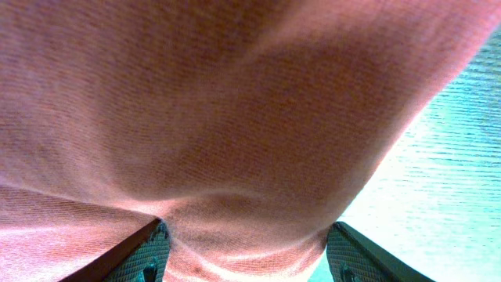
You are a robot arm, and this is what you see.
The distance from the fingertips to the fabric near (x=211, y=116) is 5 cm.
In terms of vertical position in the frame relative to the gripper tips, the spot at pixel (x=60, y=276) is further down.
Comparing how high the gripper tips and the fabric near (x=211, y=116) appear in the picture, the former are lower.
